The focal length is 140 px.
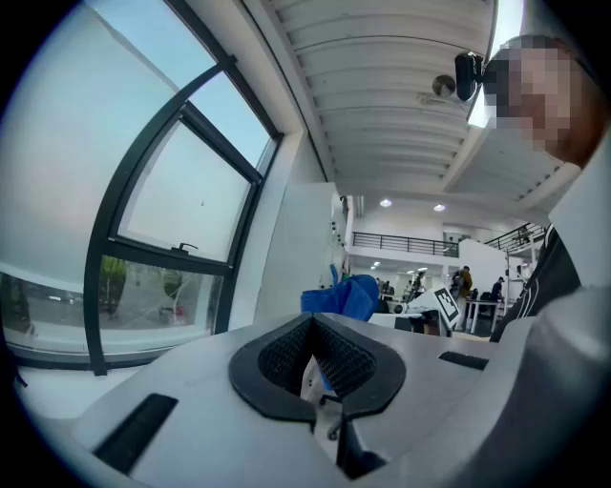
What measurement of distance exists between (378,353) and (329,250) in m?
0.946

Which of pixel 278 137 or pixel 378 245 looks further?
pixel 378 245

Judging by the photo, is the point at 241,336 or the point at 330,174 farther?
the point at 330,174

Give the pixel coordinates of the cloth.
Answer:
(349, 293)

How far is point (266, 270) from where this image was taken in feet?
3.295

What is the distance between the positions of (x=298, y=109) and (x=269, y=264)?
1.469m

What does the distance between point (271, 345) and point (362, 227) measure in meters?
6.291

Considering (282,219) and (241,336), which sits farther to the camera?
(282,219)

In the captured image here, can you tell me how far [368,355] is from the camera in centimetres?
5.6

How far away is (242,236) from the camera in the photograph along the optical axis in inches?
44.00

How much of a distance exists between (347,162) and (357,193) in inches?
23.08

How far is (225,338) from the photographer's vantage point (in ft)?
0.209

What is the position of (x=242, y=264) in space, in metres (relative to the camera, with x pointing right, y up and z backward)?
(-0.529, -0.178, -1.090)

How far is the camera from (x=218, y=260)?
95.5 cm

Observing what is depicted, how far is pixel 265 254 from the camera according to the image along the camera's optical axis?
3.406 feet

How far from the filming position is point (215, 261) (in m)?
0.922

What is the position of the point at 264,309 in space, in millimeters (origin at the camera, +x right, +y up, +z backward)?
(-308, -468, -932)

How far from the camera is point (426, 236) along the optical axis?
16.478ft
